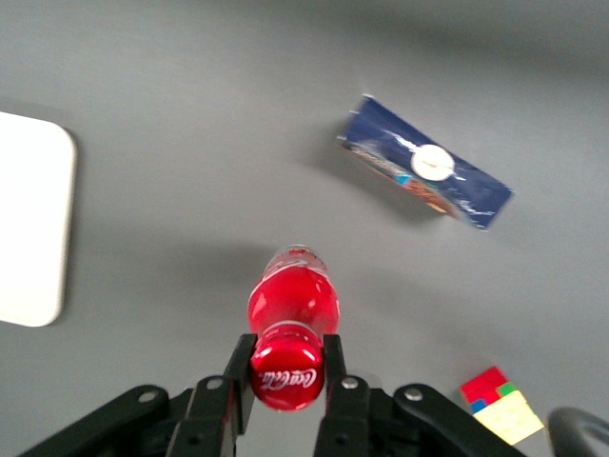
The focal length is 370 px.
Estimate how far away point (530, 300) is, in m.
0.448
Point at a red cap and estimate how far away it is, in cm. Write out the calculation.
Location: (286, 378)
Opposite edges: (286, 322), (286, 410)
Apparent span = 410 − 322 = 88 px
Real span ≈ 3.2 cm
Distance from the camera = focal length × real span / apparent span = 370 × 3.2 / 88 = 13.5 cm
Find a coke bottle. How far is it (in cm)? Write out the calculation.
Location: (292, 308)
Opposite edges: (250, 327), (336, 327)
Apparent span = 336 − 250 = 86 px
Real span ≈ 4.3 cm
Distance from the camera = focal length × real span / apparent span = 370 × 4.3 / 86 = 18.5 cm
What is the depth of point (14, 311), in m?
0.480
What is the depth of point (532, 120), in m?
0.417
